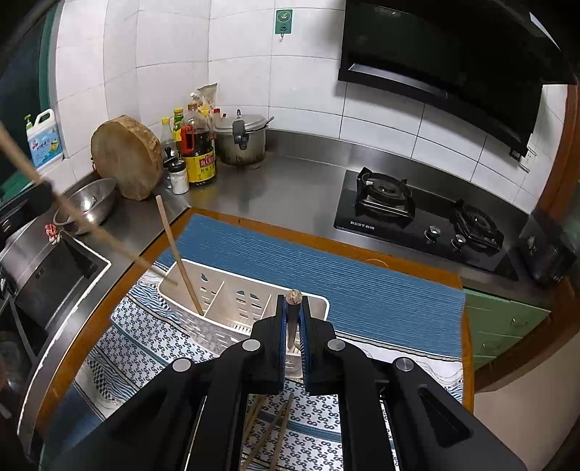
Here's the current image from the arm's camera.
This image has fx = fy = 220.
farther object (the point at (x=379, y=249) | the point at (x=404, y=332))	the point at (x=379, y=249)
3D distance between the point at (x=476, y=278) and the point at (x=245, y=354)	71 cm
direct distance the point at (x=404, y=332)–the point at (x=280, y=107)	94 cm
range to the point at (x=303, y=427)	23 cm
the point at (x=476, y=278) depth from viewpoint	49 cm
